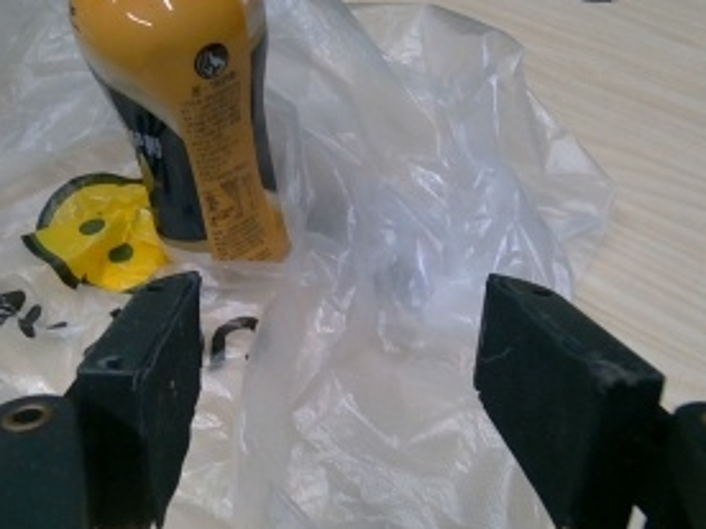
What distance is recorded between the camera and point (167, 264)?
24.1 cm

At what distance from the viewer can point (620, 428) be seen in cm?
7.2

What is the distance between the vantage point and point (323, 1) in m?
0.22

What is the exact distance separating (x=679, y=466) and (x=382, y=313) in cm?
14.2

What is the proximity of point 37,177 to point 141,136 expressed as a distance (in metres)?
0.14

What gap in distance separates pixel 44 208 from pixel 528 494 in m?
0.24

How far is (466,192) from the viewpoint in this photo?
0.23 metres

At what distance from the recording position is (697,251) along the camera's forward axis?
10.54 inches

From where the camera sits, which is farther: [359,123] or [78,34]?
[359,123]

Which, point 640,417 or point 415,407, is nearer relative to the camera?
point 640,417

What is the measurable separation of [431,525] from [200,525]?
80mm

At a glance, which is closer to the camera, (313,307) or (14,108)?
(313,307)

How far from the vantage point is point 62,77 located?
1.083 feet

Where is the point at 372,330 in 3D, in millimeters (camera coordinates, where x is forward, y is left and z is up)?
(201, -6, -24)

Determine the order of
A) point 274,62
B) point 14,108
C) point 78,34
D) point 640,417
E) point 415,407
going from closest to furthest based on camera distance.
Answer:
point 640,417
point 78,34
point 415,407
point 274,62
point 14,108

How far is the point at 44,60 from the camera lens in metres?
0.33

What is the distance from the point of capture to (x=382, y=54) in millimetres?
232

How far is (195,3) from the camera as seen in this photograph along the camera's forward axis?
0.492 ft

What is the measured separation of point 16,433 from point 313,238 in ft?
0.50

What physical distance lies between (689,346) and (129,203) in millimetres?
250

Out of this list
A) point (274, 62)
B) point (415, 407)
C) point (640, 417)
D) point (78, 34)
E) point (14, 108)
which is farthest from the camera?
point (14, 108)

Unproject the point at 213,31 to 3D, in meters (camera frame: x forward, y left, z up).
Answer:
(0.154, 0.040, 0.066)

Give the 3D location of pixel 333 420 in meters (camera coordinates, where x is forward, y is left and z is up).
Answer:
(0.182, 0.007, -0.051)
